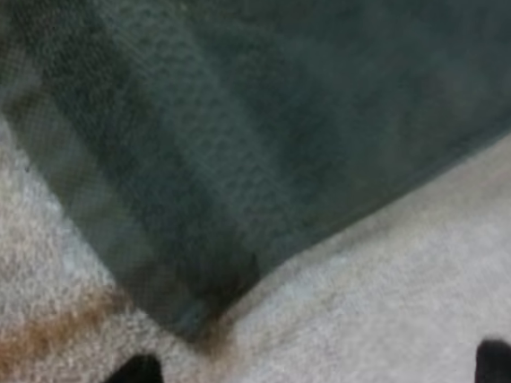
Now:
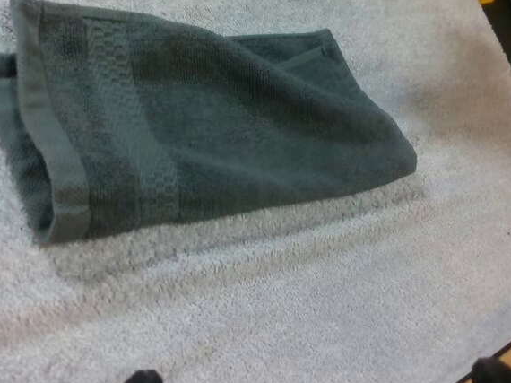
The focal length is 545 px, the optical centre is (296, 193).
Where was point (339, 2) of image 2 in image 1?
out of view
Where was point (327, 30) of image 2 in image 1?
out of view
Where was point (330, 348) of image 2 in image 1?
[475, 288]
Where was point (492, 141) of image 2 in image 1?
out of view
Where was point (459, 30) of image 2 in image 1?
out of view
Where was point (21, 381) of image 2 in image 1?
out of view
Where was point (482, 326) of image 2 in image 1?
out of view
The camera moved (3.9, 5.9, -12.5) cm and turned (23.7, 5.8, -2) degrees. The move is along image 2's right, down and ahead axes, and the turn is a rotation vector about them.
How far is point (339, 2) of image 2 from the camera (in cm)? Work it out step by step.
In image 1: out of view, so can't triangulate
Depth by eye ≈ 45.5 cm
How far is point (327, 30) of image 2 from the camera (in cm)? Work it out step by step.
In image 1: out of view, so can't triangulate
Depth by eye ≈ 43.2 cm
